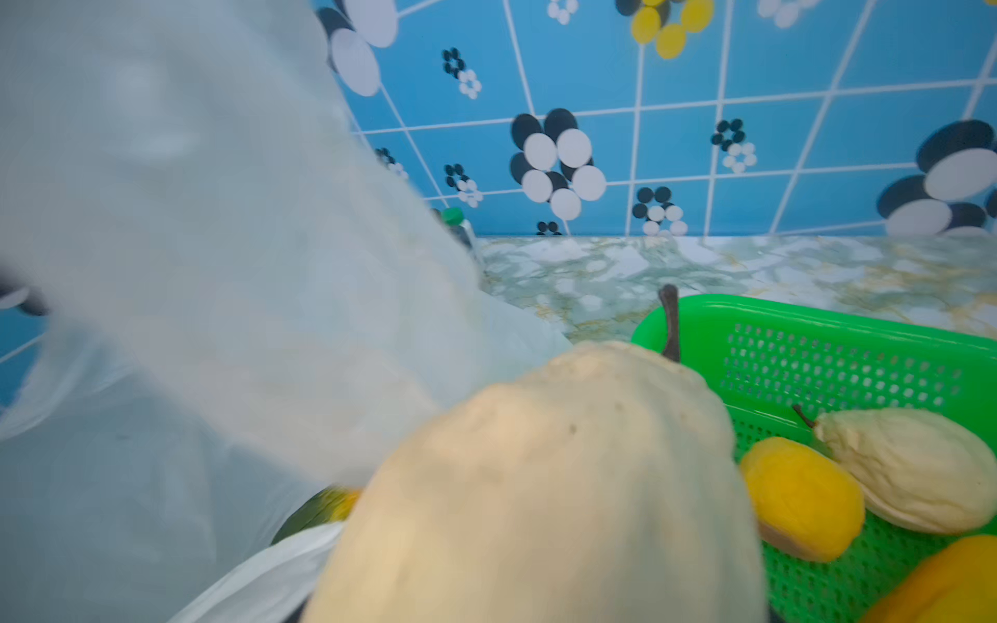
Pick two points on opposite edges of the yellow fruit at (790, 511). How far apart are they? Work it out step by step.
True size ≈ 6.5 cm
Opposite edges: (770, 544), (824, 457)
Size in pixels = √((824 − 770)² + (544 − 457)²) = 102 px
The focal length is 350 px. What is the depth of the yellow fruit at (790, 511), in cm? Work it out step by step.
Distance from the camera = focal length × true size / size in pixels = 350 × 6.5 / 102 = 22.3 cm
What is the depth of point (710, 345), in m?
0.303
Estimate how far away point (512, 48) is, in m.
0.478
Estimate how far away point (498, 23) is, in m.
0.466
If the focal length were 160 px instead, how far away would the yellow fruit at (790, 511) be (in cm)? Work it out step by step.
Distance from the camera = focal length × true size / size in pixels = 160 × 6.5 / 102 = 10.2 cm
